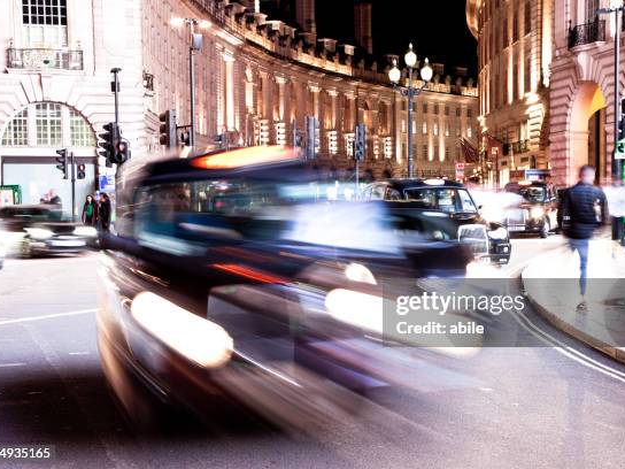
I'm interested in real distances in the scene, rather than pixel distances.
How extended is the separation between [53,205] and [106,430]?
2089cm

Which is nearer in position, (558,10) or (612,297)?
(612,297)

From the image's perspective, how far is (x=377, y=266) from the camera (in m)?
9.34

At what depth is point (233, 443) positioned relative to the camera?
236 inches

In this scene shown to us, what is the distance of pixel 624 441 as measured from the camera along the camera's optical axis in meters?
6.06

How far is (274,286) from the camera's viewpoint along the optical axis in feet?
20.7

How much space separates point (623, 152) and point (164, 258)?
13.0 m

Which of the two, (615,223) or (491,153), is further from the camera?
(491,153)

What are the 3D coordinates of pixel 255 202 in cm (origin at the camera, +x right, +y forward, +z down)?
(-45, 732, -25)

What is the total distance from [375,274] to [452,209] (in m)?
9.66

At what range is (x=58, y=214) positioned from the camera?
26.1 meters

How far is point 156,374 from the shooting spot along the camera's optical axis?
641 cm

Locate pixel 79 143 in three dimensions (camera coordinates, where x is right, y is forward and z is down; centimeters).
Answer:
(-1120, 4421, -440)

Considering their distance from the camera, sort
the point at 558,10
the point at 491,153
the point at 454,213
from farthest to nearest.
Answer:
the point at 491,153, the point at 558,10, the point at 454,213

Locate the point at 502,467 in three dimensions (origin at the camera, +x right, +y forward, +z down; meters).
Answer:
(1.13, 5.44, 1.38)

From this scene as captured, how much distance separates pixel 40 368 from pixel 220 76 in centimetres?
6084

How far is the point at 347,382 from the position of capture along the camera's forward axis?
22.6 feet

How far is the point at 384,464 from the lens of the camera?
5493 mm

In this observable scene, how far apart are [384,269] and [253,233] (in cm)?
280

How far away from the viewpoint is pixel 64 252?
25866 mm

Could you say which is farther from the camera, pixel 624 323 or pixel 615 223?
pixel 615 223

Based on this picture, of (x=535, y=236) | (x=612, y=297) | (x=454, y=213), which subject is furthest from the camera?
(x=535, y=236)

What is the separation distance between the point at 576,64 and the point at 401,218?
30.4m
